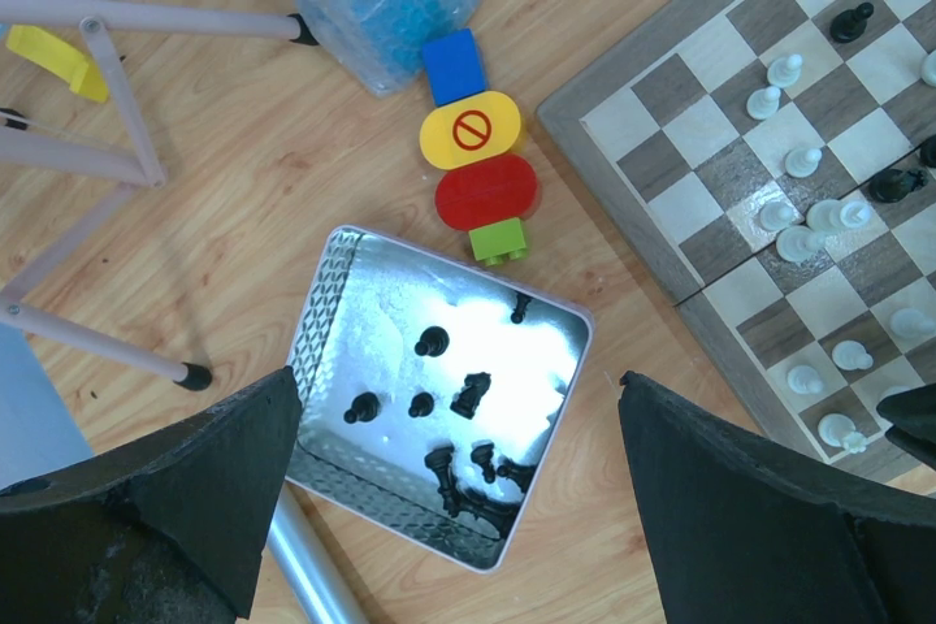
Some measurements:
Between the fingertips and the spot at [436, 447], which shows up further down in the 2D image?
the spot at [436, 447]
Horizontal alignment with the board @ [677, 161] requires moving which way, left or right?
right
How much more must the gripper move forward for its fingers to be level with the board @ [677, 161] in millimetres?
approximately 189 mm
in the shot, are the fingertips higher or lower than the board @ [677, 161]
lower
